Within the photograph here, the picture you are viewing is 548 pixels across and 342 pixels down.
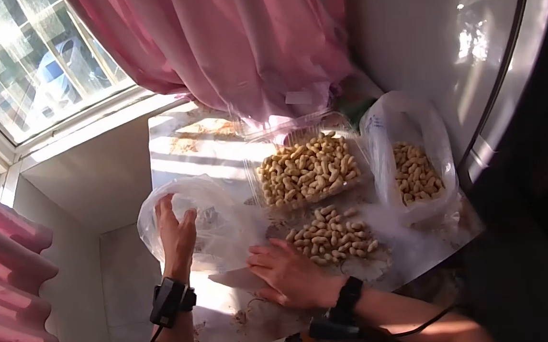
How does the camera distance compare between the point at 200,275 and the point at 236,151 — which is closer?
the point at 200,275

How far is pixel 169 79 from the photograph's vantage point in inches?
28.48

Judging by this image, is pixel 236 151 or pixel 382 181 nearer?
pixel 382 181

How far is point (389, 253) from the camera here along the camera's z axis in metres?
0.472

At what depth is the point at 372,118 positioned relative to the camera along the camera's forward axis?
1.633 ft

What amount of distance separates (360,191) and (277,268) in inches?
8.86

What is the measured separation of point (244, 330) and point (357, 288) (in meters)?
0.201

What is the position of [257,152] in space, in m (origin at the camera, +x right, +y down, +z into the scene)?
(-0.036, -0.042, 0.644)

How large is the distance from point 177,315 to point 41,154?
0.847 meters

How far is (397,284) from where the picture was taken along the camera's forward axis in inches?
17.51

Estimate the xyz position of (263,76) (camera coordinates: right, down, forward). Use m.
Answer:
(-0.025, -0.229, 0.690)

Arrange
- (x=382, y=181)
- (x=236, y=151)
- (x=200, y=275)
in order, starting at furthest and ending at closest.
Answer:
1. (x=236, y=151)
2. (x=200, y=275)
3. (x=382, y=181)

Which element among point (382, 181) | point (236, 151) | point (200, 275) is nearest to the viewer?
point (382, 181)

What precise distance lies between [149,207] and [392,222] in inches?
17.18

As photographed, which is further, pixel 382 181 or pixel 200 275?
pixel 200 275

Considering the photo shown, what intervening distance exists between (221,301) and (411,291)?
1.235 feet

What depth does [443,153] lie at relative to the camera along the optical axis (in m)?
0.483

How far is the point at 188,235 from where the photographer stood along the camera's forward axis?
0.429 m

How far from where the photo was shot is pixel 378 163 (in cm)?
46.8

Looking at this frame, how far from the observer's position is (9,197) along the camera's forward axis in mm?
691

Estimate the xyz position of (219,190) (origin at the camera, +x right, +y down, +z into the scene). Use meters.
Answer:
(-0.092, 0.034, 0.496)

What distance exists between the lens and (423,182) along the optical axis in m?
0.506

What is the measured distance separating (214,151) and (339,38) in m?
0.421
